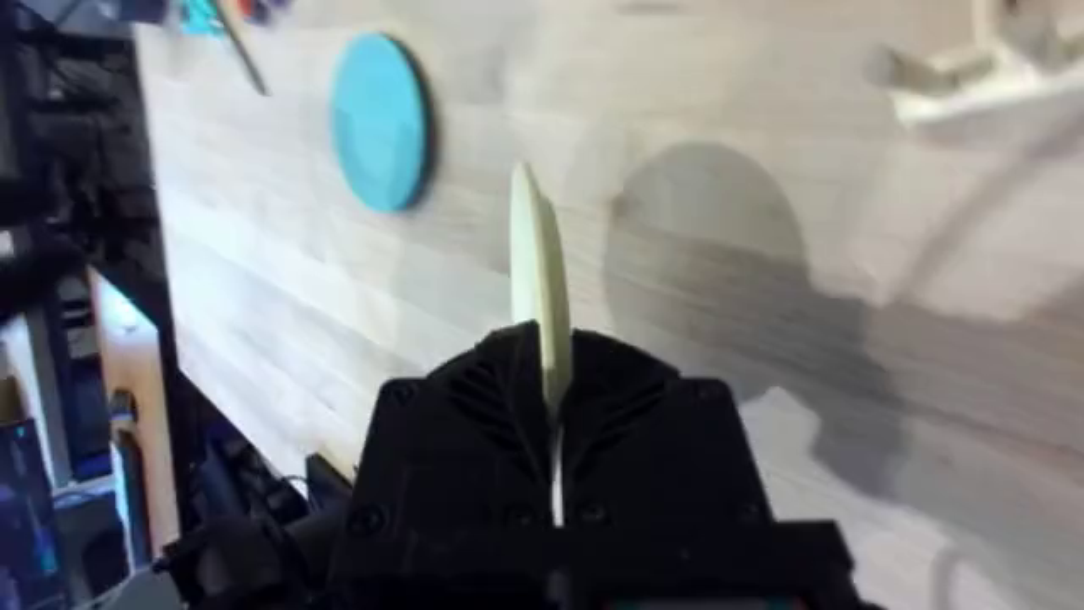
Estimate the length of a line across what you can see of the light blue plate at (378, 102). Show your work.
Actual size ≈ 11.2 cm
Opposite edges: (379, 34), (379, 209)
Apparent size = 209 - 34 = 175 px
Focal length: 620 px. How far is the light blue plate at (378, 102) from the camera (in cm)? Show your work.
Depth = focal length · actual size / apparent size = 620 · 11.2 / 175 = 39.7 cm
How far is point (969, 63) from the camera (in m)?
0.177
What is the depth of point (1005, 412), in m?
0.200
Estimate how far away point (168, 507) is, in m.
1.475
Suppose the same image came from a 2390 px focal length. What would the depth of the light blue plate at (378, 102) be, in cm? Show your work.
Depth = focal length · actual size / apparent size = 2390 · 11.2 / 175 = 153.0 cm
